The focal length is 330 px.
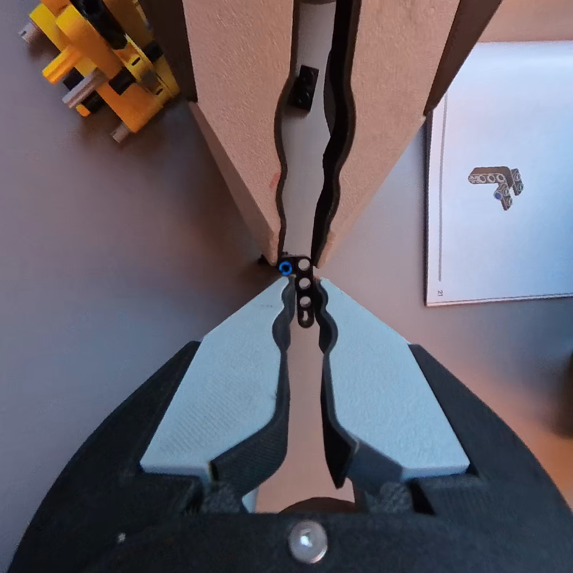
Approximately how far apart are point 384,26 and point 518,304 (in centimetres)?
14.8

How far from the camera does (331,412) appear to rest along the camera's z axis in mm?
72

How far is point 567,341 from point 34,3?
296 mm

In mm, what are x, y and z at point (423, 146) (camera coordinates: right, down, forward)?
(67, -66, 163)

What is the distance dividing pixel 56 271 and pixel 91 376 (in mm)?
53

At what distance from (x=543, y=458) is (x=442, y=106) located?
0.198 m

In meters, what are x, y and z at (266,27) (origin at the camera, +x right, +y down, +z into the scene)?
(-0.004, -0.059, 0.083)

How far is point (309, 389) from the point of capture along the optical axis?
0.560ft

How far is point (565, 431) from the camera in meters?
0.174

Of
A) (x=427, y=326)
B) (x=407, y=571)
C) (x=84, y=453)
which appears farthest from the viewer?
(x=427, y=326)

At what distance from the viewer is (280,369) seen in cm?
8.7

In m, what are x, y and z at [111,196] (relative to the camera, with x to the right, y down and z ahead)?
(-0.079, -0.040, 0.162)

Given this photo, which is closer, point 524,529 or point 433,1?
point 524,529

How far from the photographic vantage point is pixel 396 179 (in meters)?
0.163

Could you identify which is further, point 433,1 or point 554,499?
point 433,1

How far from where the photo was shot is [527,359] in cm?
17.0

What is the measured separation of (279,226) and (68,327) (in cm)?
12.1

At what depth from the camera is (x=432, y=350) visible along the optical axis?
0.558ft

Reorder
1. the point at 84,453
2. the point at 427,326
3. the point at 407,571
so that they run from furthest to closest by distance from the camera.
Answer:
the point at 427,326 → the point at 84,453 → the point at 407,571

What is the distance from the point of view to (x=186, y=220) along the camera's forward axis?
0.536 ft

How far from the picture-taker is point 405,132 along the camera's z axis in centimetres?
10.1

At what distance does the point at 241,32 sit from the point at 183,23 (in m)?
0.013

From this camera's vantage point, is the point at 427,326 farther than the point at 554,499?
Yes
